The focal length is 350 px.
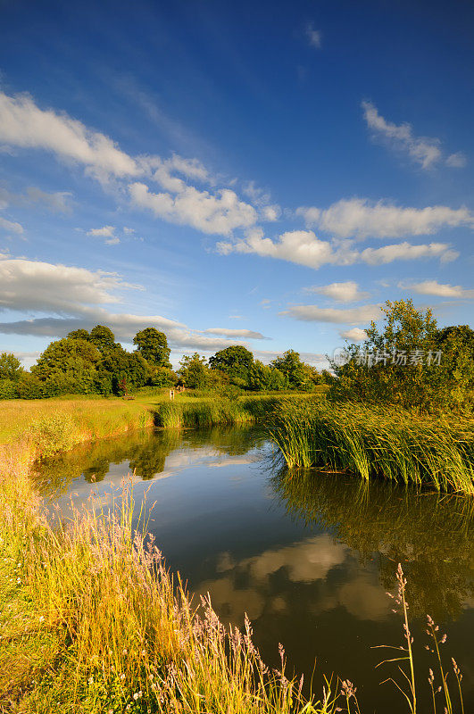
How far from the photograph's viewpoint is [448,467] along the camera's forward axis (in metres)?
10.7

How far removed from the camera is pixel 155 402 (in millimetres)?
37031

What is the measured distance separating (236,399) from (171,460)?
19.2 meters

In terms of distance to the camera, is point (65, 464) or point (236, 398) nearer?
point (65, 464)

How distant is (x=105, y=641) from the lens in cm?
402

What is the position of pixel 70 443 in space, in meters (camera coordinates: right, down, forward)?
(-8.45, 4.38, 17.62)

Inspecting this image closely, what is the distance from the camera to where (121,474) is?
44.7 feet

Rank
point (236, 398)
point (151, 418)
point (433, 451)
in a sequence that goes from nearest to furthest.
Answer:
point (433, 451)
point (151, 418)
point (236, 398)

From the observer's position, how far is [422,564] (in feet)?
22.0

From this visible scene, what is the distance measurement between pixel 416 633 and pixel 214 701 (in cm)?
340

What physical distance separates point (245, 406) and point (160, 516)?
21255 millimetres

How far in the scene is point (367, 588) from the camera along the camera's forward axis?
598 cm

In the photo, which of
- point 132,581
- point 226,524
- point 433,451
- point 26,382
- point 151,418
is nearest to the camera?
point 132,581

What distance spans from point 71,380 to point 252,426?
30.5 m

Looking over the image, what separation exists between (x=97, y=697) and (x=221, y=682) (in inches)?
54.9

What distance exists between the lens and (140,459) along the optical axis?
16.4 m

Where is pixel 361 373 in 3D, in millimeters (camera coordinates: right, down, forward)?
(5959, 788, 16516)

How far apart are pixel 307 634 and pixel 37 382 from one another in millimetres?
49774

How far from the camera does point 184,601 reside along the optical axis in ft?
11.9

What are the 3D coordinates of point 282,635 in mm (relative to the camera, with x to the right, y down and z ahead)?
(639, 3914, 4859)

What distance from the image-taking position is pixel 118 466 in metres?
14.9

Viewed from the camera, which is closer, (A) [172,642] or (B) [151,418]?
(A) [172,642]

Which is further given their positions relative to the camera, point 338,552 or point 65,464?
point 65,464
